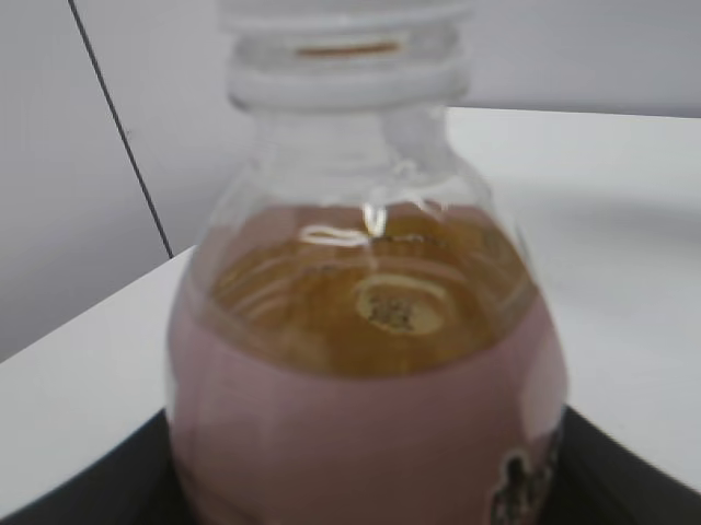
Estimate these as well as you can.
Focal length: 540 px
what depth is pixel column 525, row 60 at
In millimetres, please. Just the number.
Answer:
618
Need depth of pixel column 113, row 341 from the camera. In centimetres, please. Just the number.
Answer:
36
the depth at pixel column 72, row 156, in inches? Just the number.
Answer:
18
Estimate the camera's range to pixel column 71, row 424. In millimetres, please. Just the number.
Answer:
296
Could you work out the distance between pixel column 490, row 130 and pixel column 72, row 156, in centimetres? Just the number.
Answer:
40
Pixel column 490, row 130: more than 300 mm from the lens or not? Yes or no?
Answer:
yes
